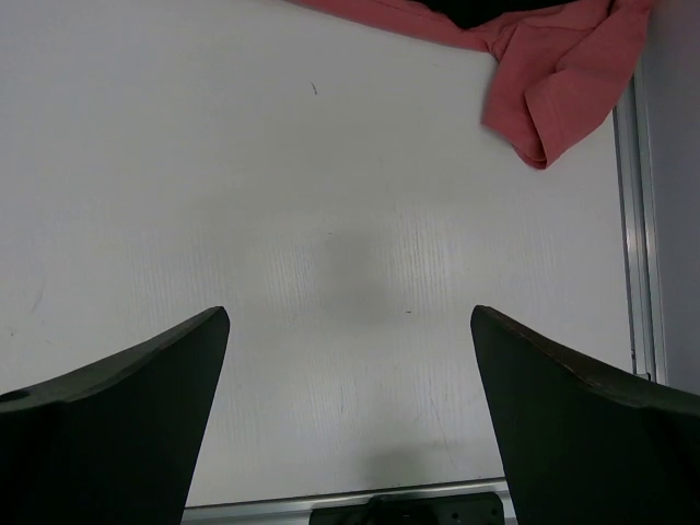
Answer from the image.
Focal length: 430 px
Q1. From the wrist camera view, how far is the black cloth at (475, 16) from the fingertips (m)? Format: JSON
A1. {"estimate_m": 0.38}

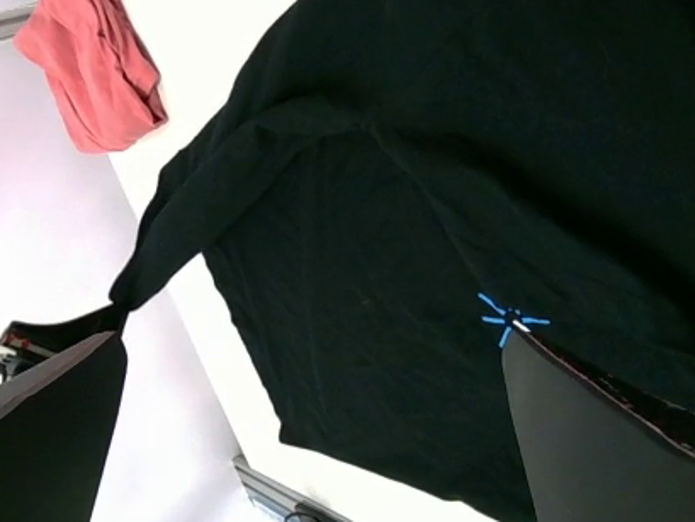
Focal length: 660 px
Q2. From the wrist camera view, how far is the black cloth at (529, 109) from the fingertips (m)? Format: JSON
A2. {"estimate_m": 0.22}

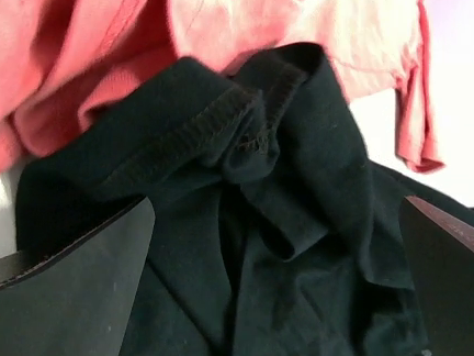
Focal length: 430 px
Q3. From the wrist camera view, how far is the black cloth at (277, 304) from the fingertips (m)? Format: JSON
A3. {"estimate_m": 0.10}

